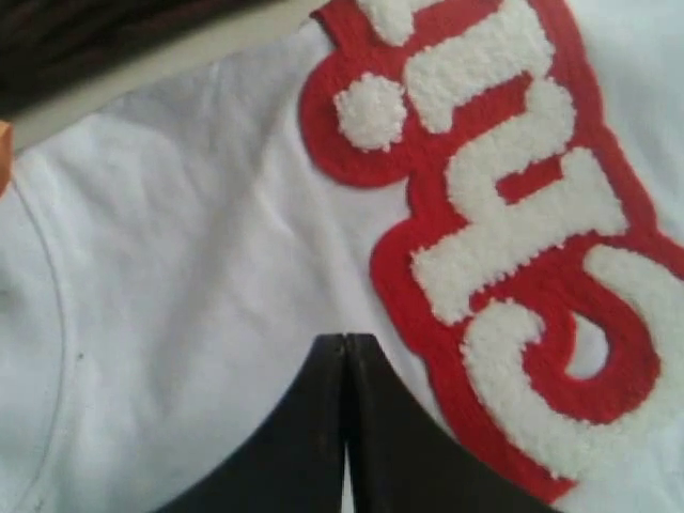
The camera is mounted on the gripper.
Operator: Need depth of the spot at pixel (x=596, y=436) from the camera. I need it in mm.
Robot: Approx. 160mm
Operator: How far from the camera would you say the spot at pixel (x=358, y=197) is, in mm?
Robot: Approx. 174mm
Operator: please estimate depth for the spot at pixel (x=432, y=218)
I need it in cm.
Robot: Approx. 17.3cm
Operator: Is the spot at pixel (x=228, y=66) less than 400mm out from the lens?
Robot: Yes
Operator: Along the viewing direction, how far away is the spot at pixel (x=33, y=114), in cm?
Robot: Approx. 17.3cm
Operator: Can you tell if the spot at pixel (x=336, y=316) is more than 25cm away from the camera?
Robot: No
